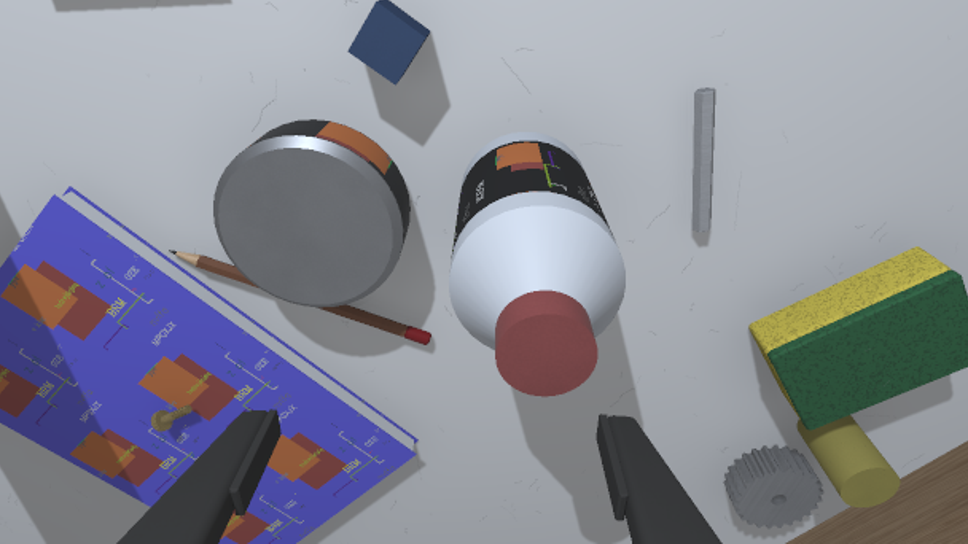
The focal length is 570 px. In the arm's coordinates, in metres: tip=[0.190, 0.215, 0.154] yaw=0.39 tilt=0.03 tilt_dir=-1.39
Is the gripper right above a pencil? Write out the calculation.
Pencil: at (343, 310)
Going straight down, the gripper lands at: (455, 277)
Error right in the image ≈ -0.066 m
Error up in the image ≈ -0.070 m
Image right, in the arm's axes = (cos(yaw), sin(yaw)) = (cos(0.39), sin(0.39)) = (0.925, 0.380)
Image up, in the arm's axes = (-sin(yaw), cos(yaw)) = (-0.380, 0.925)
Move = error right × image right + error up × image up = -0.066 × (0.925, 0.380) + (-0.070) × (-0.380, 0.925) = (-0.034, -0.090) m
Goal = tip + move = (0.190, 0.215) + (-0.034, -0.090) = (0.156, 0.125) m
Distance to move = √((-0.034)² + (-0.090)²) = 0.096 m
Lined up (within 0.02 m)? 0.096 ≥ 0.02, so no
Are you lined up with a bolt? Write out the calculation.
Bolt: at (167, 419)
Going straight down, the gripper lands at: (455, 277)
Error right in the image ≈ -0.169 m
Error up in the image ≈ -0.137 m
Image right, in the arm's axes = (cos(yaw), sin(yaw)) = (cos(0.39), sin(0.39)) = (0.925, 0.380)
Image up, in the arm's axes = (-sin(yaw), cos(yaw)) = (-0.380, 0.925)
Move = error right × image right + error up × image up = -0.169 × (0.925, 0.380) + (-0.137) × (-0.380, 0.925) = (-0.104, -0.191) m
Goal = tip + move = (0.190, 0.215) + (-0.104, -0.191) = (0.086, 0.024) m
Distance to move = √((-0.104)² + (-0.191)²) = 0.217 m
Lined up (within 0.02 m)? 0.217 ≥ 0.02, so no
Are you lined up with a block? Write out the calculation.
Block: at (389, 40)
Going straight down, the gripper lands at: (455, 277)
Error right in the image ≈ -0.030 m
Error up in the image ≈ 0.069 m
Image right, in the arm's axes = (cos(yaw), sin(yaw)) = (cos(0.39), sin(0.39)) = (0.925, 0.380)
Image up, in the arm's axes = (-sin(yaw), cos(yaw)) = (-0.380, 0.925)
Move = error right × image right + error up × image up = -0.030 × (0.925, 0.380) + 0.069 × (-0.380, 0.925) = (-0.054, 0.052) m
Goal = tip + move = (0.190, 0.215) + (-0.054, 0.052) = (0.136, 0.267) m
Distance to move = √((-0.054)² + 0.052²) = 0.075 m
Lined up (within 0.02 m)? 0.075 ≥ 0.02, so no
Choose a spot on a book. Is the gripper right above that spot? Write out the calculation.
Book: at (153, 347)
Going straight down, the gripper lands at: (455, 277)
Error right in the image ≈ -0.170 m
Error up in the image ≈ -0.093 m
Image right, in the arm's axes = (cos(yaw), sin(yaw)) = (cos(0.39), sin(0.39)) = (0.925, 0.380)
Image up, in the arm's axes = (-sin(yaw), cos(yaw)) = (-0.380, 0.925)
Move = error right × image right + error up × image up = -0.170 × (0.925, 0.380) + (-0.093) × (-0.380, 0.925) = (-0.122, -0.151) m
Goal = tip + move = (0.190, 0.215) + (-0.122, -0.151) = (0.068, 0.064) m
Distance to move = √((-0.122)² + (-0.151)²) = 0.194 m
Lined up (within 0.02 m)? 0.194 ≥ 0.02, so no
